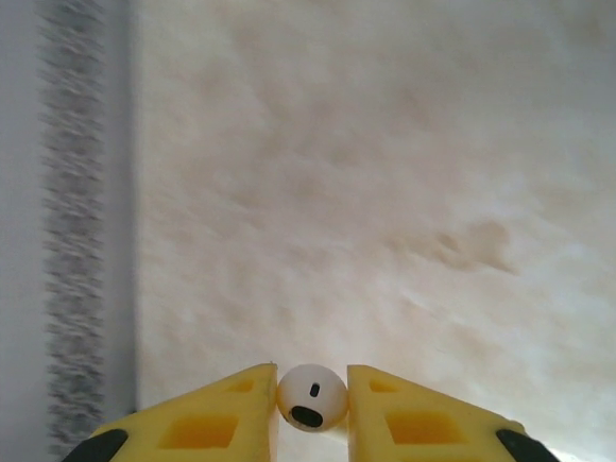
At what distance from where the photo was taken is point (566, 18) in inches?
7.22

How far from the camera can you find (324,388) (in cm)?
8.8

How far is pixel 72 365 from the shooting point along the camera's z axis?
62.2cm

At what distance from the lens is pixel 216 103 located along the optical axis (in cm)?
42.5

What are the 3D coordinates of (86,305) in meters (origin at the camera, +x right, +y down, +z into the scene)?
(-0.335, 0.113, 0.632)

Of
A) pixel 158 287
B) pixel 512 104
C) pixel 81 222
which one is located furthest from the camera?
pixel 81 222

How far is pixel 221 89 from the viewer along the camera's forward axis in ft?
1.367

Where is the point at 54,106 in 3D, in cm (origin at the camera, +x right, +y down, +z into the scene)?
(-36.4, -17.8, 59.6)

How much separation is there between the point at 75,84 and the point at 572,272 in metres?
0.672

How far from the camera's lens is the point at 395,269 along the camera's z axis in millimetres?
260

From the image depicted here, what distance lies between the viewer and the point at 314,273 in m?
0.318

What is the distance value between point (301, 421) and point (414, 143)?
0.195 metres

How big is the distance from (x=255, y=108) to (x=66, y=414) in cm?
55.0

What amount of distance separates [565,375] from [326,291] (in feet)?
0.524

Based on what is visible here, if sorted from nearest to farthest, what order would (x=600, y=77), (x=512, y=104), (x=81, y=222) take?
1. (x=600, y=77)
2. (x=512, y=104)
3. (x=81, y=222)

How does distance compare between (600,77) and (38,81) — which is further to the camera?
(38,81)

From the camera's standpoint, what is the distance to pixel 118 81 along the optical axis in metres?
0.650

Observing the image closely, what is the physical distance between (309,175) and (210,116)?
17.4cm

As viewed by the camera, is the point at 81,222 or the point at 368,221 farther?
the point at 81,222

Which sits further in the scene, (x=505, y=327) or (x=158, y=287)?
(x=158, y=287)

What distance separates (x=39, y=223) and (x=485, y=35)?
611mm

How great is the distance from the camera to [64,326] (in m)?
0.613

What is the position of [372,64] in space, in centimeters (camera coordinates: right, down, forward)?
(4.2, -10.8, 26.9)
